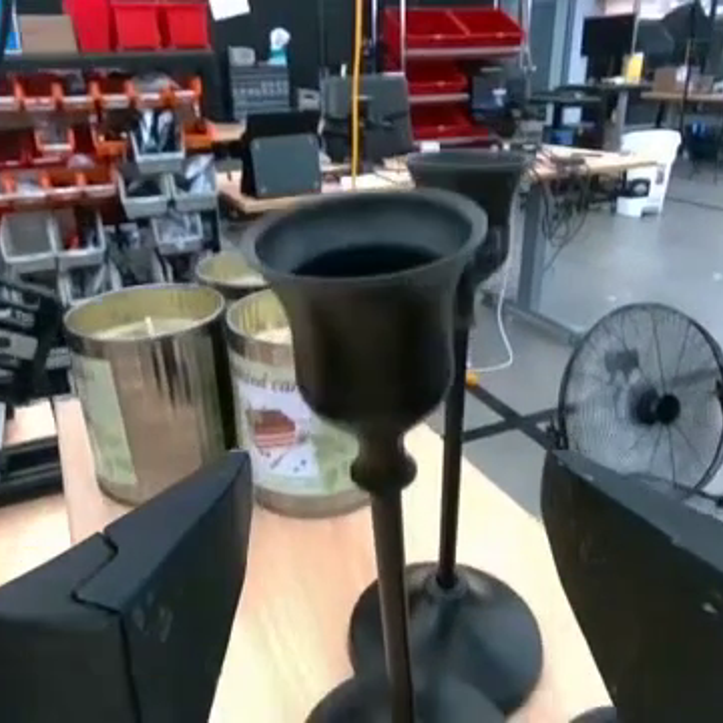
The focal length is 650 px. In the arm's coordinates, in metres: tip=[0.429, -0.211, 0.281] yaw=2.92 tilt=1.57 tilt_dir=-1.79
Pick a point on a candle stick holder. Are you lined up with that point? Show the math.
Candle stick holder: at (364, 254)
Going straight down, the gripper lands at: (394, 475)
Gap right in the picture ~ -0.004 m
Gap up in the picture ~ 0.001 m
Picture right, in the arm's axes = (cos(yaw), sin(yaw)) = (cos(2.92), sin(2.92)) = (-0.976, 0.220)
Picture up, in the arm's axes = (-sin(yaw), cos(yaw)) = (-0.220, -0.976)
Move = gap right * picture right + gap up * picture up = -0.004 * (-0.976, 0.220) + 0.001 * (-0.220, -0.976) = (0.004, -0.002) m
Target = tip + move = (0.429, -0.211) + (0.004, -0.002) = (0.433, -0.213) m
Distance to move = sqrt(0.004**2 + (-0.002)**2) = 0.004 m
Lined up (within 0.02 m)? 0.004 < 0.02, so yes
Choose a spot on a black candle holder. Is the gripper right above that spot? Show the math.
Black candle holder: at (476, 635)
Going straight down, the gripper lands at: (394, 475)
Gap right in the picture ~ 0.034 m
Gap up in the picture ~ 0.075 m (measured in the arm's xy plane; from this camera angle, the point appears below the landing spot)
Picture right, in the arm's axes = (cos(yaw), sin(yaw)) = (cos(2.92), sin(2.92)) = (-0.976, 0.220)
Picture up, in the arm's axes = (-sin(yaw), cos(yaw)) = (-0.220, -0.976)
Move = gap right * picture right + gap up * picture up = 0.034 * (-0.976, 0.220) + 0.075 * (-0.220, -0.976) = (-0.050, -0.066) m
Target = tip + move = (0.429, -0.211) + (-0.050, -0.066) = (0.379, -0.277) m
Distance to move = sqrt((-0.050)**2 + (-0.066)**2) = 0.083 m
Lined up (within 0.02 m)? 0.083 >= 0.02, so no
